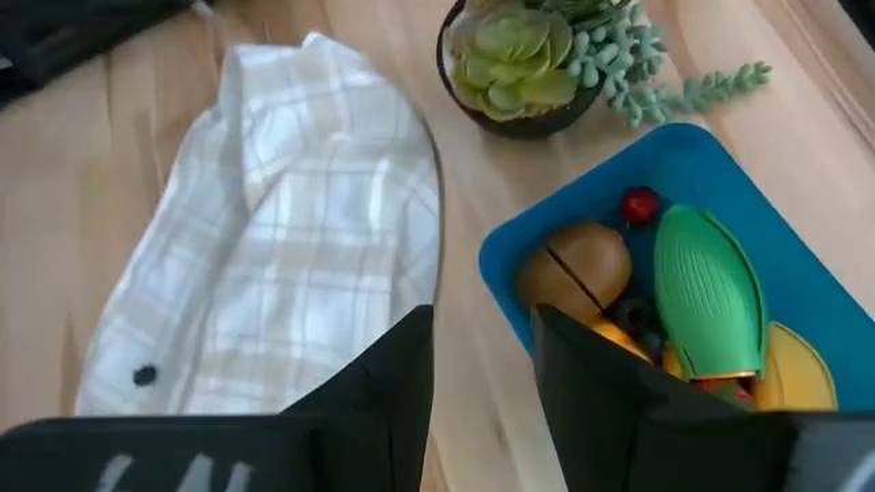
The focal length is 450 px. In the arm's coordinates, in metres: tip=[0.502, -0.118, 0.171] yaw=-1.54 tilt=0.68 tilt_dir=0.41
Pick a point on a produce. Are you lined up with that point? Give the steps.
Produce: at (704, 294)
Going straight down, the gripper lands at: (545, 348)
Offset right in the image ≈ 0.080 m
Offset up in the image ≈ 0.023 m
Image right, in the arm's axes = (cos(yaw), sin(yaw)) = (cos(-1.54), sin(-1.54)) = (0.031, -1.000)
Image up, in the arm's axes = (-sin(yaw), cos(yaw)) = (1.000, 0.031)
Move = offset right × image right + offset up × image up = 0.080 × (0.031, -1.000) + 0.023 × (1.000, 0.031) = (0.025, -0.079) m
Goal = tip + move = (0.502, -0.118) + (0.025, -0.079) = (0.527, -0.197) m
Length of the move = √(0.025² + (-0.079)²) = 0.083 m
Lined up (within 0.02 m)? 0.083 ≥ 0.02, so no
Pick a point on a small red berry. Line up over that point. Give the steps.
Small red berry: at (639, 207)
Going straight down, the gripper lands at: (545, 348)
Offset right in the image ≈ 0.058 m
Offset up in the image ≈ 0.077 m
Image right, in the arm's axes = (cos(yaw), sin(yaw)) = (cos(-1.54), sin(-1.54)) = (0.031, -1.000)
Image up, in the arm's axes = (-sin(yaw), cos(yaw)) = (1.000, 0.031)
Move = offset right × image right + offset up × image up = 0.058 × (0.031, -1.000) + 0.077 × (1.000, 0.031) = (0.079, -0.056) m
Goal = tip + move = (0.502, -0.118) + (0.079, -0.056) = (0.581, -0.174) m
Length of the move = √(0.079² + (-0.056)²) = 0.097 m
Lined up already (within 0.02 m)? 0.097 ≥ 0.02, so no
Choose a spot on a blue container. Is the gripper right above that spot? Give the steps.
Blue container: at (738, 197)
Going straight down, the gripper lands at: (545, 348)
Offset right in the image ≈ 0.097 m
Offset up in the image ≈ 0.066 m
Image right, in the arm's axes = (cos(yaw), sin(yaw)) = (cos(-1.54), sin(-1.54)) = (0.031, -1.000)
Image up, in the arm's axes = (-sin(yaw), cos(yaw)) = (1.000, 0.031)
Move = offset right × image right + offset up × image up = 0.097 × (0.031, -1.000) + 0.066 × (1.000, 0.031) = (0.069, -0.095) m
Goal = tip + move = (0.502, -0.118) + (0.069, -0.095) = (0.571, -0.213) m
Length of the move = √(0.069² + (-0.095)²) = 0.117 m
Lined up (within 0.02 m)? 0.117 ≥ 0.02, so no
